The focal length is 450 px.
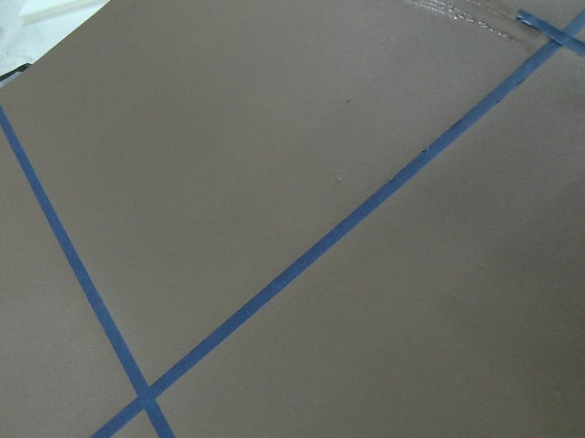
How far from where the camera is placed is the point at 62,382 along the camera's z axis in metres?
0.34

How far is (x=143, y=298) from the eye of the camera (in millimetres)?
349

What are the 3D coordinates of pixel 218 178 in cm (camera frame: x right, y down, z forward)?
(-6.2, -3.4, 37.3)

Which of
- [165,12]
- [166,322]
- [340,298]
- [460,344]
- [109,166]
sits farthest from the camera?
[165,12]

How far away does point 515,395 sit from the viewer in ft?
0.83

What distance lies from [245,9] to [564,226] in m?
0.34

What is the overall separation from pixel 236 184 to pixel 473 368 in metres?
0.22

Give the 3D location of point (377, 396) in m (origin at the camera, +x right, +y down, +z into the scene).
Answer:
(0.053, 0.110, 0.274)

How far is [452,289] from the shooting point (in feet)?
0.94

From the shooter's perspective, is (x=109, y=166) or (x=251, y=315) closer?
(x=251, y=315)

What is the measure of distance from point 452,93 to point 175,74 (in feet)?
0.85

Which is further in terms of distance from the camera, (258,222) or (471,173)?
(258,222)

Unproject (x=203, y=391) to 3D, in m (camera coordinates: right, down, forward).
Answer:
(-0.061, 0.119, 0.307)

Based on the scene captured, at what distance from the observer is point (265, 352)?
1.001 feet

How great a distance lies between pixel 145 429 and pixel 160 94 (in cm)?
29.5

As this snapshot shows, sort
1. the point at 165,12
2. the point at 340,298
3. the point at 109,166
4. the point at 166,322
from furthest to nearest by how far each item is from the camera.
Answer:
1. the point at 165,12
2. the point at 109,166
3. the point at 166,322
4. the point at 340,298

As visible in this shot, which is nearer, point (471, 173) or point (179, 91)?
point (471, 173)

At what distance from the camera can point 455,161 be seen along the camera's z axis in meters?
0.32

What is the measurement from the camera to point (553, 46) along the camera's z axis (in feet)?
1.09

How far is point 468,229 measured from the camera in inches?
11.72

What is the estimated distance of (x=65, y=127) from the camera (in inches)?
17.73

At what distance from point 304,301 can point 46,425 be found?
0.22 meters

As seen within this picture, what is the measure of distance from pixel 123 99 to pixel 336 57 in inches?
8.39
